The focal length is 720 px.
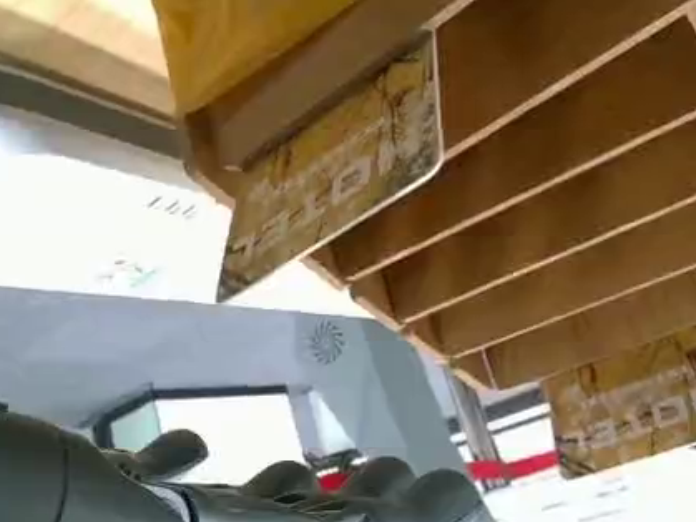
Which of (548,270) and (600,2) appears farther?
(548,270)

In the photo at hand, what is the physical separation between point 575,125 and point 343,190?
69 mm

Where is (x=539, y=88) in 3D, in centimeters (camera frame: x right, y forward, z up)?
(3.8, 15.1, 3.5)

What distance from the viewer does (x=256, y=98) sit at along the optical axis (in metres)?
0.168

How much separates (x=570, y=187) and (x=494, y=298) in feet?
0.147

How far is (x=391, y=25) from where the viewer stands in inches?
5.76

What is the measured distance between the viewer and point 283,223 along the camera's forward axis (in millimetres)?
143

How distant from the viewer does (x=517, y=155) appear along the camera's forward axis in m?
0.180

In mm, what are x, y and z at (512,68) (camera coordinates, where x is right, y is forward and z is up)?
(34, 156, 40)

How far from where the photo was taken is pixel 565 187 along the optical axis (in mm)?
198

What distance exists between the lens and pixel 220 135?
6.85 inches

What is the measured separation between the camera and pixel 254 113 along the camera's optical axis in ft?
0.550

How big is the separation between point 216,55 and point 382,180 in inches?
2.82

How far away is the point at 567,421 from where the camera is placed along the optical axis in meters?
0.233

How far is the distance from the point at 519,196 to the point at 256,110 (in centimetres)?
6.7

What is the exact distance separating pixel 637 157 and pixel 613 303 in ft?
0.196

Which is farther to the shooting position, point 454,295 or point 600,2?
point 454,295

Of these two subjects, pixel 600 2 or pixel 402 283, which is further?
pixel 402 283

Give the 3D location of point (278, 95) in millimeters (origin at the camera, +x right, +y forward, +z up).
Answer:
(-16, 163, 37)

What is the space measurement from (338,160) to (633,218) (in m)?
0.086

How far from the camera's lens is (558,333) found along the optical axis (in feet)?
0.795
